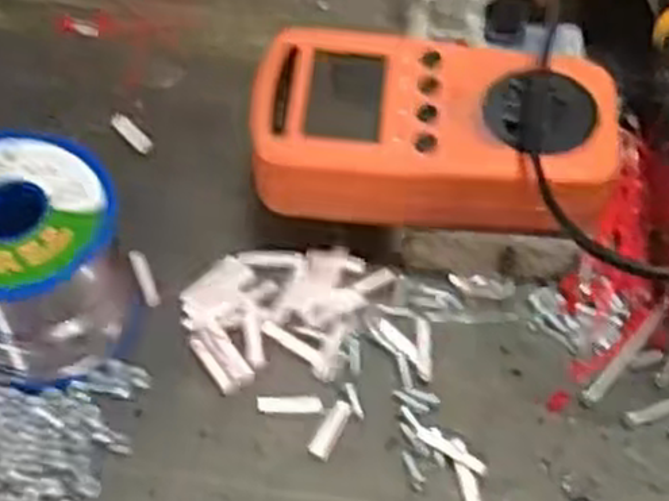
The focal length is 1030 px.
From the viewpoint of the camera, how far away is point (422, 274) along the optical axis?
1.308 feet

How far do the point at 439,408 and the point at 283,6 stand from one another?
22.2 centimetres

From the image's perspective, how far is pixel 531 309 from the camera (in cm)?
39.2

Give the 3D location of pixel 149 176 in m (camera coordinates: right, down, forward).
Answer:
(-0.075, -0.030, 0.431)

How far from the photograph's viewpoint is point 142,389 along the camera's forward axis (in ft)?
1.224

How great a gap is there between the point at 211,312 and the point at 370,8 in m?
0.186

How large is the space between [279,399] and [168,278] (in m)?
0.069

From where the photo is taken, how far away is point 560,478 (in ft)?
1.167

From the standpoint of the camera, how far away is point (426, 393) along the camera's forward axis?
36.9 cm

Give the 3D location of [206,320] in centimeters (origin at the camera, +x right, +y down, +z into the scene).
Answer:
(-4.7, 2.6, 38.4)

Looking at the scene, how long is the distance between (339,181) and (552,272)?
95 mm

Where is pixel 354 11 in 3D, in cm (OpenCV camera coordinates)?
(1.0, -11.3, 49.4)

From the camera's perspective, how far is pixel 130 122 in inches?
17.43

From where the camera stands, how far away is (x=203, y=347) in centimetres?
37.9

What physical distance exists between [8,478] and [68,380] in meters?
0.041

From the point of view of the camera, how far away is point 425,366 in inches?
14.81

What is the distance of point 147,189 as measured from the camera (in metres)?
0.428
